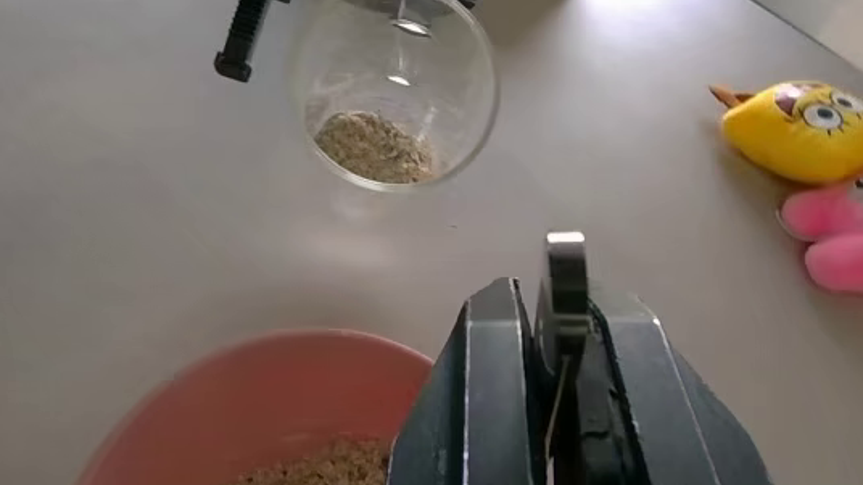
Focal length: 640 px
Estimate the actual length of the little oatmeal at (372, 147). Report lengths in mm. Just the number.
58
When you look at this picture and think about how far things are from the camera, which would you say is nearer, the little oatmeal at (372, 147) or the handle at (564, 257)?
handle
